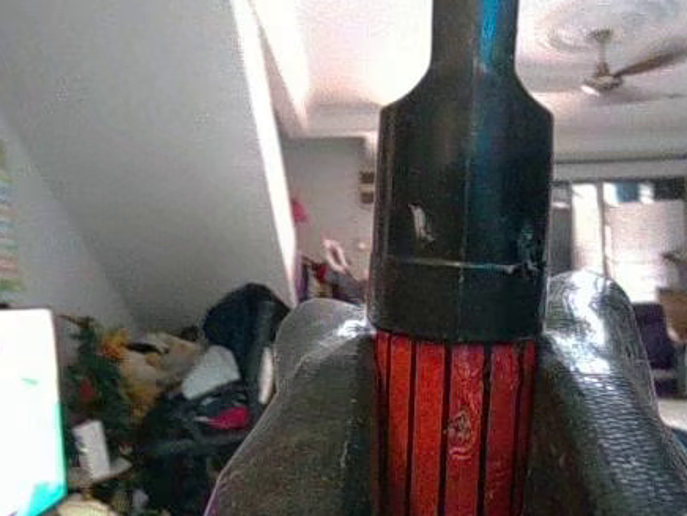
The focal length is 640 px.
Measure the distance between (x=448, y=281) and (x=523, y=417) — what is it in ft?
0.06

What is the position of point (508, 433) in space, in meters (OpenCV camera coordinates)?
(0.019, 0.021, 0.073)

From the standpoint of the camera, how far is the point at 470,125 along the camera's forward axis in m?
0.07

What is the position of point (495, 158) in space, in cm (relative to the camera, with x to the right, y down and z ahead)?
(1.7, -1.1, 7.1)

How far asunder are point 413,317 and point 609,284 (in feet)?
0.11

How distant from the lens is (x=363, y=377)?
0.07 metres

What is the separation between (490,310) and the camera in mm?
72

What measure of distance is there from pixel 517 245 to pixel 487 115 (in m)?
0.01

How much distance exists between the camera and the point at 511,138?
0.231 ft

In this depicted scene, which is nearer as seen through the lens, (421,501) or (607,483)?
(607,483)

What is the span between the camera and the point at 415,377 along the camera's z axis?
0.07 m

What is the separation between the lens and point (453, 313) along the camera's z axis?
7.2cm

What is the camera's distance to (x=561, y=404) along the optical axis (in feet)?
0.22

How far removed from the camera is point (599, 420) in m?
0.06

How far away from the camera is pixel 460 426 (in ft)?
0.24

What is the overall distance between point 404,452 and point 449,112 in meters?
0.04

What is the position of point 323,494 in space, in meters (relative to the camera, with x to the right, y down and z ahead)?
(-0.002, 0.022, 0.058)
